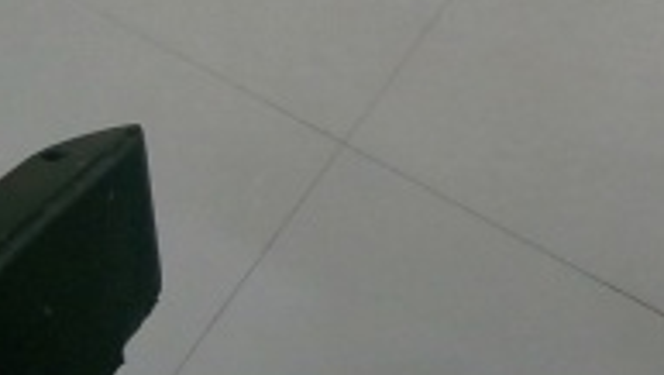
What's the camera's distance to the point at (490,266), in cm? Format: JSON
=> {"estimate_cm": 19.1}
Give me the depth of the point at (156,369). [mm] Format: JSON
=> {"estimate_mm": 201}
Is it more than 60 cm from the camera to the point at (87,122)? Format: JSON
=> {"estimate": false}
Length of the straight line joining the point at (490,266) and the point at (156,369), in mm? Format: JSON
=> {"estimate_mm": 88}
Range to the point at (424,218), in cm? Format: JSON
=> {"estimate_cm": 20.0}
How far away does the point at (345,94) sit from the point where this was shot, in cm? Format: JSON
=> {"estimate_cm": 22.1}
